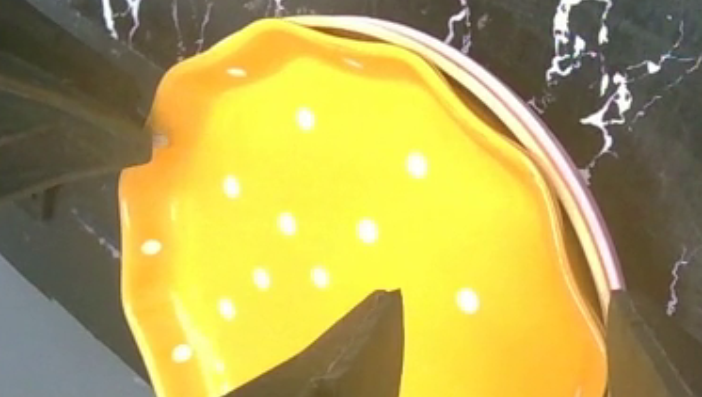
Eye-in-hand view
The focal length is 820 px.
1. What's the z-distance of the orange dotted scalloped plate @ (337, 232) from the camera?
0.275 m
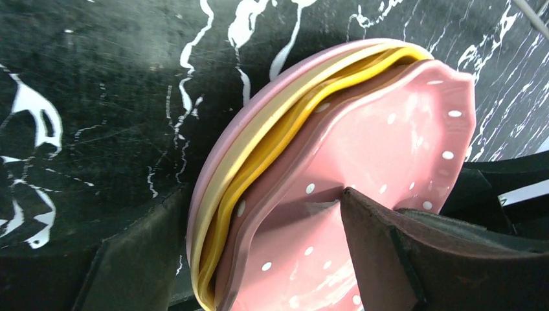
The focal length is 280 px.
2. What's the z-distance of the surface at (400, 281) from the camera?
0.081 m
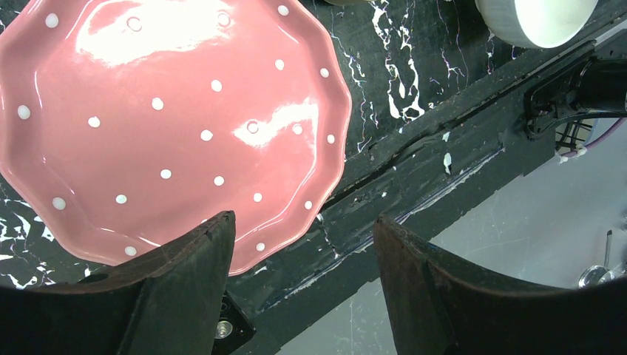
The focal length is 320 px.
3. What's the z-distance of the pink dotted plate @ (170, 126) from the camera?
0.191 m
